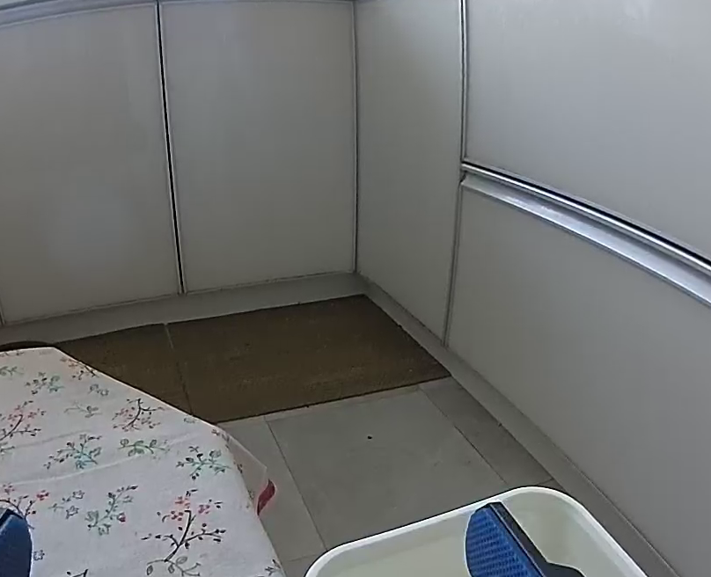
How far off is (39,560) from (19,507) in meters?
0.062

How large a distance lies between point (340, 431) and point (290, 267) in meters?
0.468

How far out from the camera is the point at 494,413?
904 mm

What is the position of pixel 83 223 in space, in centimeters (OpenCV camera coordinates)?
(-53.2, -14.2, 97.7)

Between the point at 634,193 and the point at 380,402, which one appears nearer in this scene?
the point at 634,193

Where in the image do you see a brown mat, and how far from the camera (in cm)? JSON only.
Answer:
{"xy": [260, 354], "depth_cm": 106.1}

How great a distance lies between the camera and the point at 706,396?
46.5cm

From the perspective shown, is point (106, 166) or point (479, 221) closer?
point (479, 221)

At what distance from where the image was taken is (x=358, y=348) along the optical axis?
3.622ft

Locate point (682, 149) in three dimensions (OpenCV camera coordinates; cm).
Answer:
(33.7, -15.0, 46.6)

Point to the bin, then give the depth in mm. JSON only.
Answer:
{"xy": [348, 573], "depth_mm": 321}

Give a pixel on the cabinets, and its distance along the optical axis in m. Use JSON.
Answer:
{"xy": [66, 159], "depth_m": 0.918}

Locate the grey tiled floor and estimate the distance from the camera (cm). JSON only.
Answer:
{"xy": [373, 449], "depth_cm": 81.5}

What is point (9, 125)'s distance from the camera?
842 millimetres

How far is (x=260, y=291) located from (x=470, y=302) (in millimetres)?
528

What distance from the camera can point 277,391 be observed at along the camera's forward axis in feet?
3.104

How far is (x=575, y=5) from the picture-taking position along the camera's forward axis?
1.801ft

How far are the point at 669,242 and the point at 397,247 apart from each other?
0.633 m

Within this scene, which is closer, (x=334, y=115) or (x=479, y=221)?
(x=479, y=221)

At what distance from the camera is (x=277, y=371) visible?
1.009 meters

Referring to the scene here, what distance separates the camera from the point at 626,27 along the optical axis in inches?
19.36
